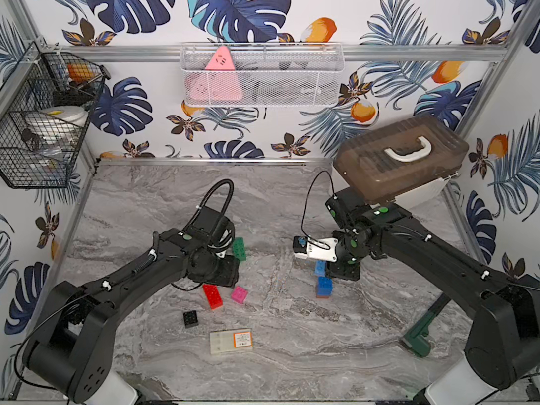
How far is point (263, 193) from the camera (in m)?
1.163
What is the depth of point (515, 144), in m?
0.943
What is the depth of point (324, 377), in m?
0.822
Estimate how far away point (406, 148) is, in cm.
97.3
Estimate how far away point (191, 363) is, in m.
0.841
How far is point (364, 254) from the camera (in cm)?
70.8
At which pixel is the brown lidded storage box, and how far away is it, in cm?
(381, 163), 94.4 cm
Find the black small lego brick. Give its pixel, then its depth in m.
(191, 318), 0.885 m
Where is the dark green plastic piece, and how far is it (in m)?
(416, 338), 0.857 m
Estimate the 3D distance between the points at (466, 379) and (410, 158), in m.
0.559
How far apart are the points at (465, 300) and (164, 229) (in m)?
0.790
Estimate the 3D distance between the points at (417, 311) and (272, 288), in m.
0.362
